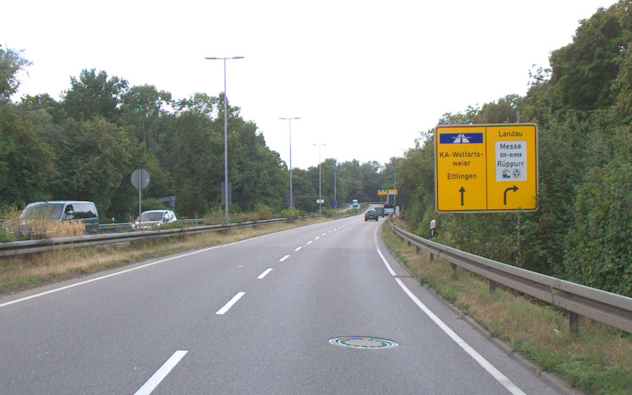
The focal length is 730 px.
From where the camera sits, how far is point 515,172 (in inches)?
780

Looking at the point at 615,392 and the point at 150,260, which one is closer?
the point at 615,392

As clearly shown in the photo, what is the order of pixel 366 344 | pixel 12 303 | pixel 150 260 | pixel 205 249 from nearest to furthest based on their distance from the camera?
1. pixel 366 344
2. pixel 12 303
3. pixel 150 260
4. pixel 205 249

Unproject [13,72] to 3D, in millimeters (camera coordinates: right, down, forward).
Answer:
(-24499, -9667, 59652)

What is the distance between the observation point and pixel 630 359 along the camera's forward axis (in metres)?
7.00

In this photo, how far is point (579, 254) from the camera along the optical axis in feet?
54.4

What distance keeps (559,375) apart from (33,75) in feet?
196

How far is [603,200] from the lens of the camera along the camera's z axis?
15.3 metres

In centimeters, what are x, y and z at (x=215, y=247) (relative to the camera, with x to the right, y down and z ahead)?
(-416, 196, 3024)

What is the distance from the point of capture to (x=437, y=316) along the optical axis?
11451 millimetres

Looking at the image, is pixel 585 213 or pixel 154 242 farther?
pixel 154 242

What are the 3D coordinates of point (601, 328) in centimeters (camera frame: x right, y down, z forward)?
(323, 142, 828)

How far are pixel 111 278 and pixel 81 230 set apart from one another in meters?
6.06

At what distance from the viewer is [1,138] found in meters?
48.6

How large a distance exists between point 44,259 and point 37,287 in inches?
200

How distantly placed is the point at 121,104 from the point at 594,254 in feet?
206

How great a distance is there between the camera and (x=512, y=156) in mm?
19806

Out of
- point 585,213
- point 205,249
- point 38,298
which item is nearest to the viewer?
point 38,298

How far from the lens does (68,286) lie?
579 inches

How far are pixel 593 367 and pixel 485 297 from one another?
208 inches

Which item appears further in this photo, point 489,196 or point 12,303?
point 489,196

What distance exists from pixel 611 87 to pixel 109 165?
158 feet

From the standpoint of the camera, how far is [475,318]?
10.6 metres
